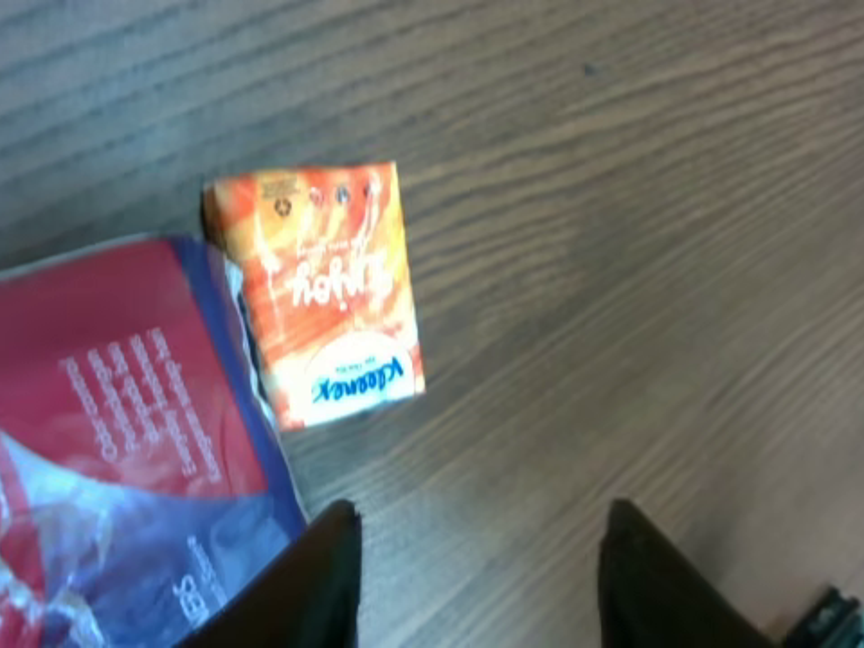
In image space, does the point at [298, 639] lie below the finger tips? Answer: yes
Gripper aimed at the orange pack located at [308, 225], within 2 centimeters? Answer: no
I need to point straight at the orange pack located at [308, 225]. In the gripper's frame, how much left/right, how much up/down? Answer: 4.5 centimeters to the left, 2.5 centimeters up
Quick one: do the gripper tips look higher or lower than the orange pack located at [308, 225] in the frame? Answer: lower
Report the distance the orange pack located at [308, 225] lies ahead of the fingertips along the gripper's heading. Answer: 8.8 centimeters
